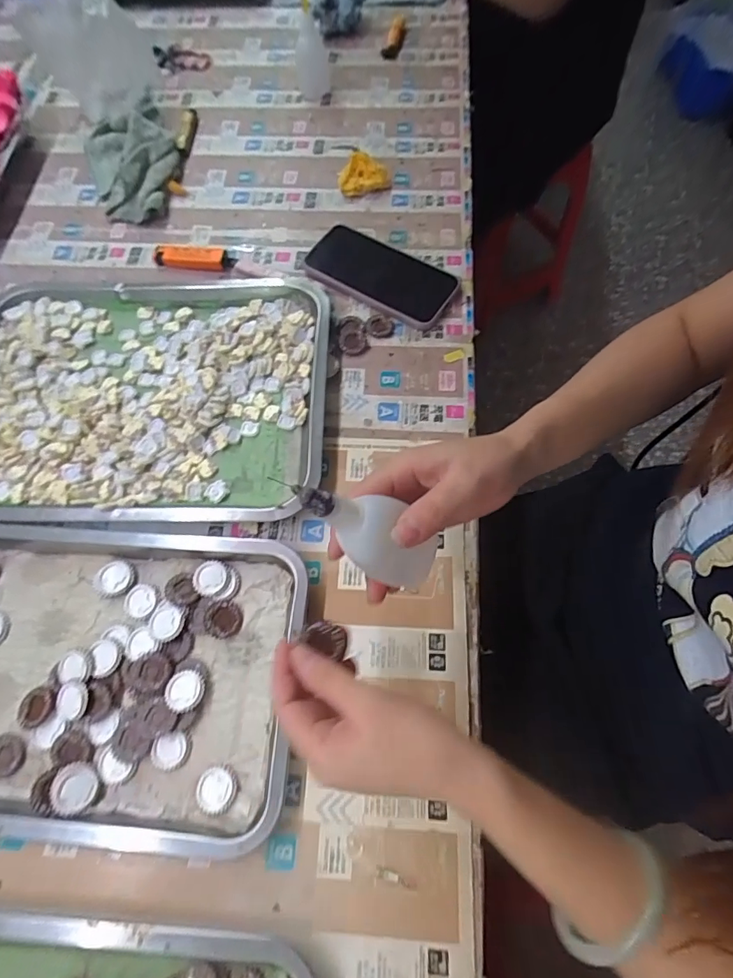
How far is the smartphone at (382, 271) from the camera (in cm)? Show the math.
Edges: (315, 245), (447, 308)
True span parallel to the image plane ≈ 15.3 cm
Span in pixels = √((447 − 315)² + (308 − 245)²) = 146 px
Focal length ≈ 470 px
Depth = focal length × true span / span in pixels = 470 × 15.3 / 146 = 49.3 cm
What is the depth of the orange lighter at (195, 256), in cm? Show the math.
Edges: (153, 256), (237, 261)
True span parallel to the image plane ≈ 9.1 cm
Span in pixels = √((237 − 153)² + (261 − 256)²) = 84 px
Depth = focal length × true span / span in pixels = 470 × 9.1 / 84 = 50.9 cm
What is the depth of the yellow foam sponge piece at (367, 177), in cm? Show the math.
Edges: (337, 178), (390, 178)
True span parallel to the image plane ≈ 6.0 cm
Span in pixels = 390 − 337 = 53 px
Depth = focal length × true span / span in pixels = 470 × 6.0 / 53 = 53.2 cm
